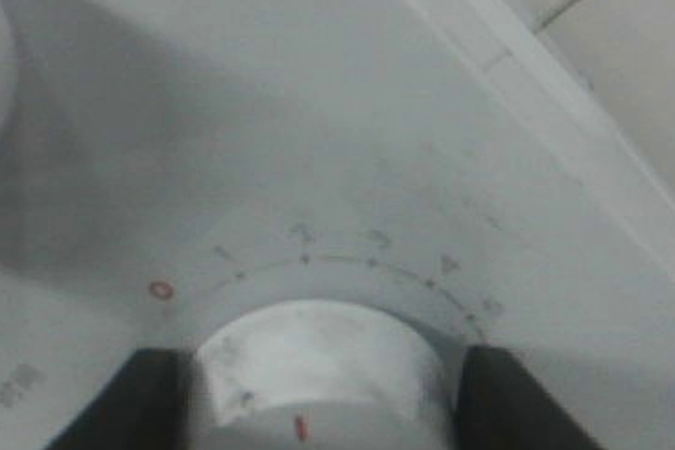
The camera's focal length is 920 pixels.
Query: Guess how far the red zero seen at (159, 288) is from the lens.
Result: 4.5 inches
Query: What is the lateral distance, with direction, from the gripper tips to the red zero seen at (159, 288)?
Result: 0.8 inches to the left
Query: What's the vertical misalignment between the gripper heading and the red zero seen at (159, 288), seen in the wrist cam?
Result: 0.8 inches up
